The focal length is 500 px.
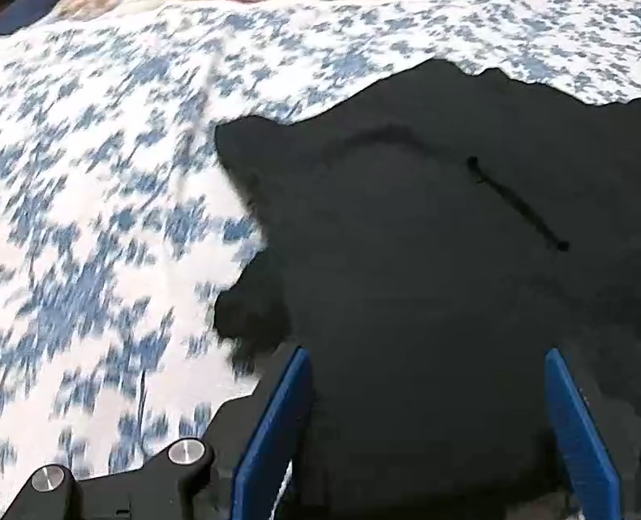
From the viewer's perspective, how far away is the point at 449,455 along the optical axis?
0.133 meters

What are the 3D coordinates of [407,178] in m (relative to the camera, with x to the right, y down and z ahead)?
(0.046, -0.043, 0.258)

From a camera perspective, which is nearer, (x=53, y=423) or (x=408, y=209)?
(x=53, y=423)

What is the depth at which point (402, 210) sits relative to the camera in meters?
0.234

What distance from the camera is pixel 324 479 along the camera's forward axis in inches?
5.15

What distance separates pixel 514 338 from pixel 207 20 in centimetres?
57.7

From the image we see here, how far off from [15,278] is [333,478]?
21.5 cm

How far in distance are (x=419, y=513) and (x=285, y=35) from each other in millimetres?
542

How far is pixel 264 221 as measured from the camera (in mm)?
242

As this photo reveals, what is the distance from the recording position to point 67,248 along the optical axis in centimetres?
26.3

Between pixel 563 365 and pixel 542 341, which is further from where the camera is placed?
pixel 542 341

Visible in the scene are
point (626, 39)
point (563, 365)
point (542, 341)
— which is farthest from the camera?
point (626, 39)

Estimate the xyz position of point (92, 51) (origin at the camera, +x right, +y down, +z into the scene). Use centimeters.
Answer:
(-29.4, -24.3, 53.2)

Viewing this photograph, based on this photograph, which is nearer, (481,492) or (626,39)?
(481,492)

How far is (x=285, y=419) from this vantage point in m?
0.099

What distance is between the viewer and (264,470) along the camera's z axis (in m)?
0.085

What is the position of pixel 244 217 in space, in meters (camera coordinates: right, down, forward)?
(-0.043, -0.023, 0.276)

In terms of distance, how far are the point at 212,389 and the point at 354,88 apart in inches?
12.52

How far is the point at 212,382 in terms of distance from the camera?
0.629 feet

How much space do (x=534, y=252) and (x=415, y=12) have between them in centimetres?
55.8

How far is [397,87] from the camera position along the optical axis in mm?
350

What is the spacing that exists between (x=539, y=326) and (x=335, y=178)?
14.0 cm

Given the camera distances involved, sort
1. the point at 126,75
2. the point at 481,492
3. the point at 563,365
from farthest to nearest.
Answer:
the point at 126,75
the point at 481,492
the point at 563,365
